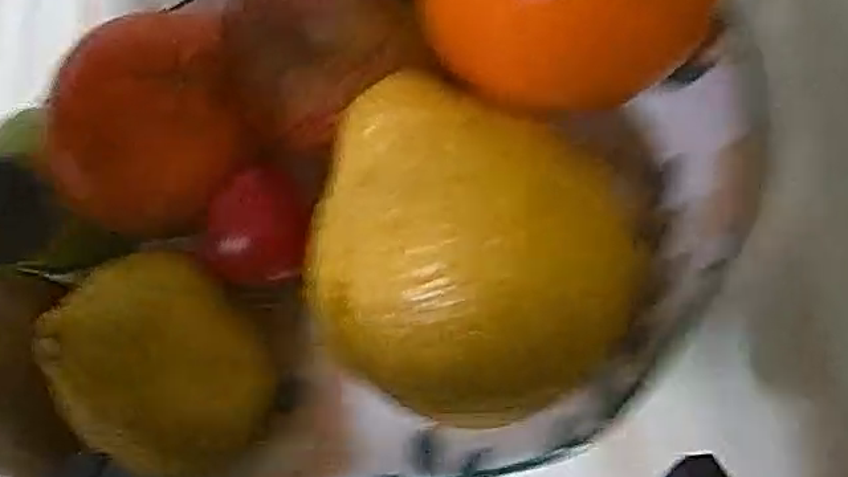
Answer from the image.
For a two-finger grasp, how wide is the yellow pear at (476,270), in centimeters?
6.1 cm
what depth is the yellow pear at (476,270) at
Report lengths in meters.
0.136 m
